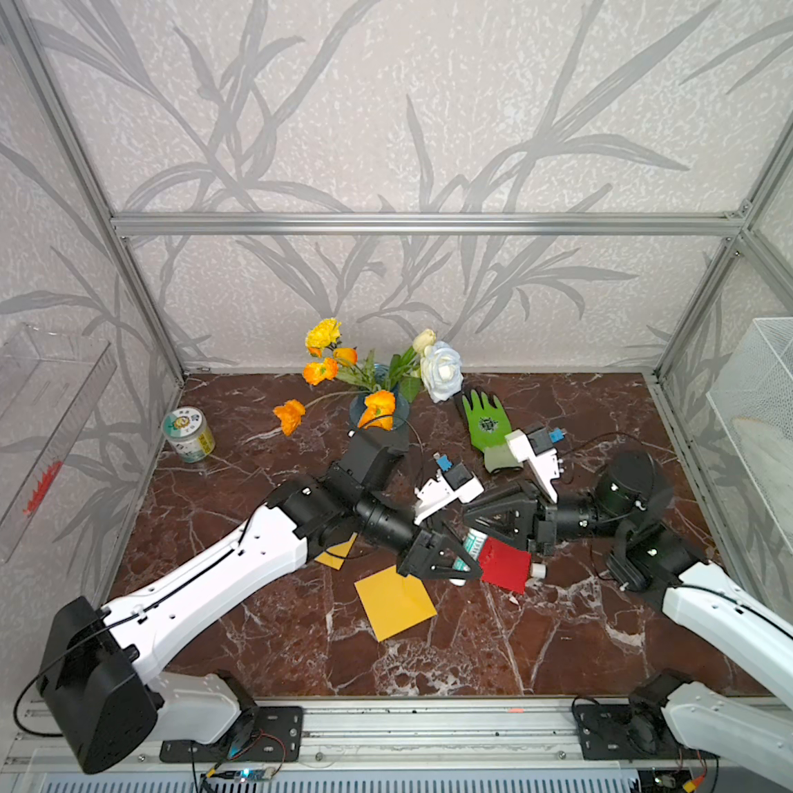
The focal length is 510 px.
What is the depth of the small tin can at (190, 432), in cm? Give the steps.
Edges: (172, 408), (207, 456)
Physical size ≈ 11.9 cm
Size in the image = √((207 − 172)² + (456 − 408)²) = 59 px
Depth = focal length × physical size / size in the image = 510 × 11.9 / 59 = 102.9 cm
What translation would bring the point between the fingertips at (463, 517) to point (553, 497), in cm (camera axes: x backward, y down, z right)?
2.8, -2.9, 10.3
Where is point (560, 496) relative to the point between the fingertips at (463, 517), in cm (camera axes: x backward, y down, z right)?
2.6, -3.0, 11.2
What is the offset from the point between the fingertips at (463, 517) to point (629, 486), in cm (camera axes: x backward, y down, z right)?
8.5, -5.0, 16.7
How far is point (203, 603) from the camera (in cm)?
45.2
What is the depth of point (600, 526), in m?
0.600
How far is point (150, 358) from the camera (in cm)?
115.4
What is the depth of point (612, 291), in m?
1.111
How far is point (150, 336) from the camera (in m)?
1.137
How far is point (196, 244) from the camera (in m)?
1.012
